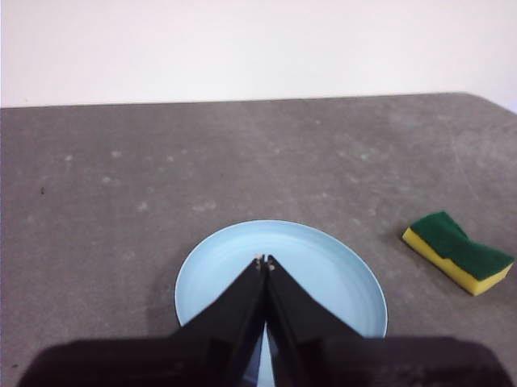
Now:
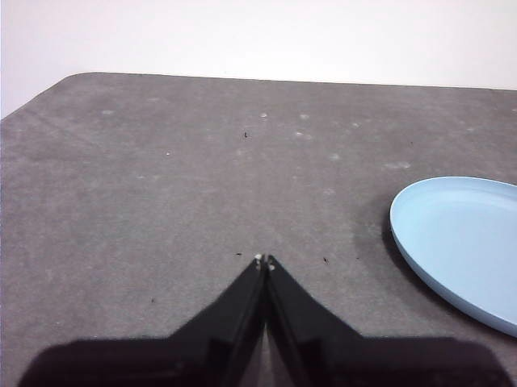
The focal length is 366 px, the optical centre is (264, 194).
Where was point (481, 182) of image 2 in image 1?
[268, 223]
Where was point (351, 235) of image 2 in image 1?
[145, 307]
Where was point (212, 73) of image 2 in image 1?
[8, 103]
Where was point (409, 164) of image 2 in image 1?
[215, 203]
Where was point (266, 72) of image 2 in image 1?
[77, 97]
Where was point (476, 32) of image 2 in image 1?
[281, 49]
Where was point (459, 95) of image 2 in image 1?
[273, 109]
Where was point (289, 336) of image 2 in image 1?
on the gripper
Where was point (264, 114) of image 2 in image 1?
[69, 157]
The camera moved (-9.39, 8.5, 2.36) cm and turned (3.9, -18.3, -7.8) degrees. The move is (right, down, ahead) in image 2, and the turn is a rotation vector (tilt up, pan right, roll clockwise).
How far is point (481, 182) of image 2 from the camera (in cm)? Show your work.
Match in image 1: (268, 223)
Lens distortion: small
With the camera's turn undone = (268, 223) rotated by (-3.9, 18.3, 7.8) degrees = (384, 259)
Parallax in x = 384 - 481 = -97 px
Pixels from centre = 384 - 264 = 120 px
Depth = (focal length · move right - pixels from centre · move ahead) / parallax = (366 · (-9.39) - 120 · 2.36) / (-97) = (-3436.74 - 283.2) / (-97) = -3719.94 / (-97) = 38.3 cm
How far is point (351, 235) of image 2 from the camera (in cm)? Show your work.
Match in image 1: (145, 307)
Lens distortion: small
With the camera's turn undone = (145, 307) rotated by (-3.9, 18.3, 7.8) degrees = (249, 319)
Parallax in x = 249 - 351 = -102 px
Pixels from centre = 249 - 264 = -15 px
Depth = (focal length · move right - pixels from centre · move ahead) / parallax = (366 · (-9.39) - (-15) · 2.36) / (-102) = (-3436.74 - (-35.4)) / (-102) = -3401.34 / (-102) = 33.3 cm
